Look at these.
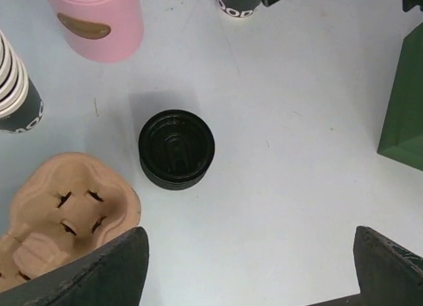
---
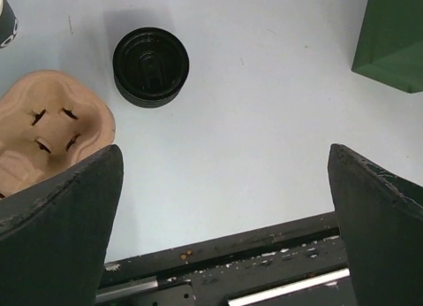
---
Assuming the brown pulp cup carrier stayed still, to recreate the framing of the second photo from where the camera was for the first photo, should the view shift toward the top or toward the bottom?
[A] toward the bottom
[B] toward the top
[A] toward the bottom
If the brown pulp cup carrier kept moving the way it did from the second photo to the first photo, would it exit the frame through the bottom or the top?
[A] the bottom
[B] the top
[A] the bottom
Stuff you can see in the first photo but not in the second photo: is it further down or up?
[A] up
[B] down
[A] up
